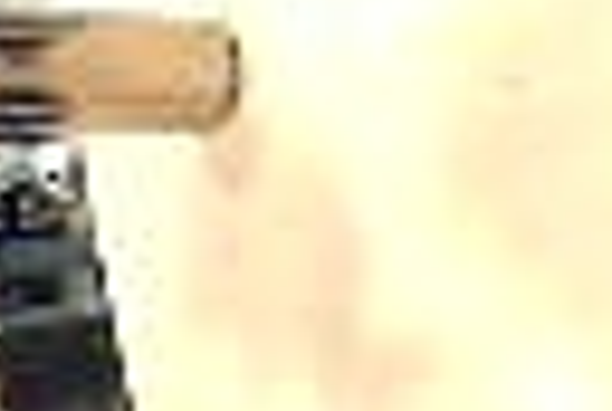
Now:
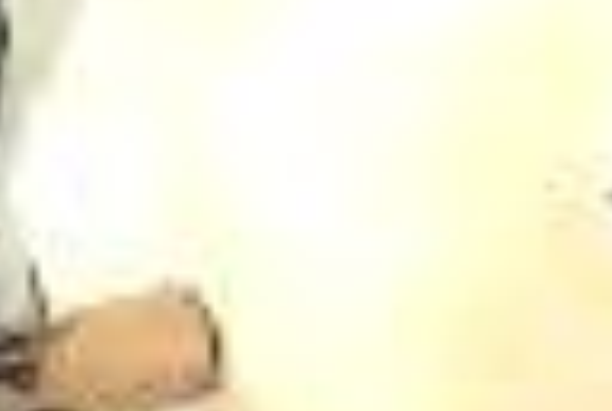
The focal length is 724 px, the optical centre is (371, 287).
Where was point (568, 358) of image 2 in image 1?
[565, 75]
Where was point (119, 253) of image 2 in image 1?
[149, 0]
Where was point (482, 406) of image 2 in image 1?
[480, 121]
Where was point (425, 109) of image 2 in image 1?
out of view
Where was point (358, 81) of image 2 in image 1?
out of view
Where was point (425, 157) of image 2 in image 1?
out of view
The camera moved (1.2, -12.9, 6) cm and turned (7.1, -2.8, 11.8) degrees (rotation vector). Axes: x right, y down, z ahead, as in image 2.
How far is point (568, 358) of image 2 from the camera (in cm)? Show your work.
Match in image 1: (565, 75)
Lens distortion: too large to triangulate
Depth by eye ≈ 34.8 cm
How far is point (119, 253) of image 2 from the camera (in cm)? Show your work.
Match in image 1: (149, 0)
Lens distortion: too large to triangulate
Depth by eye ≈ 68.7 cm
